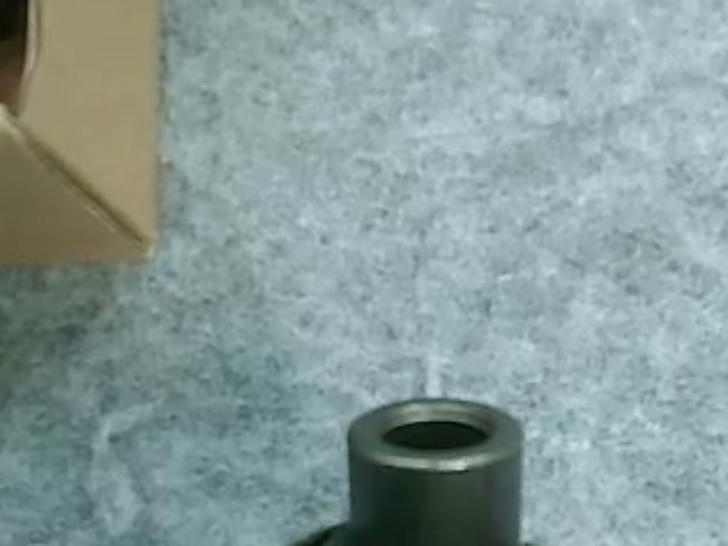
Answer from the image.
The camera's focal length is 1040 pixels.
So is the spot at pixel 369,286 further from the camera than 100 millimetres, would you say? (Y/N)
Y

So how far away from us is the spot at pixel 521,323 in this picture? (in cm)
17.2 centimetres

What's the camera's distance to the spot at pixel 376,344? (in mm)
175 millimetres

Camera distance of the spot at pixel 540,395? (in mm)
169 millimetres

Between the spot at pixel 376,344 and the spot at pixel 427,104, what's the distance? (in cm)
4.4 centimetres

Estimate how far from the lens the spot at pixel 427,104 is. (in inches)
7.3 inches

